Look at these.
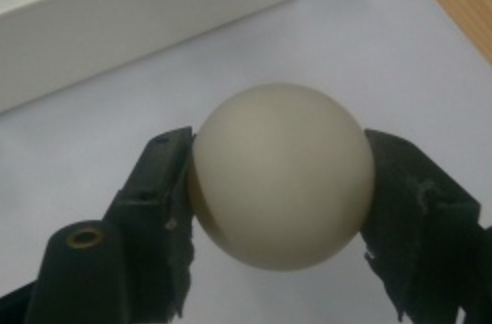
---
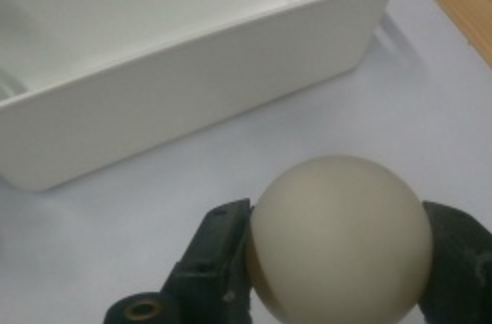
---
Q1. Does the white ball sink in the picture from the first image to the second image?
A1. yes

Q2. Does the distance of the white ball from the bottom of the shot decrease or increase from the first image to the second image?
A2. decrease

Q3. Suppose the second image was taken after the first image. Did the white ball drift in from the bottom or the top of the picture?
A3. the top

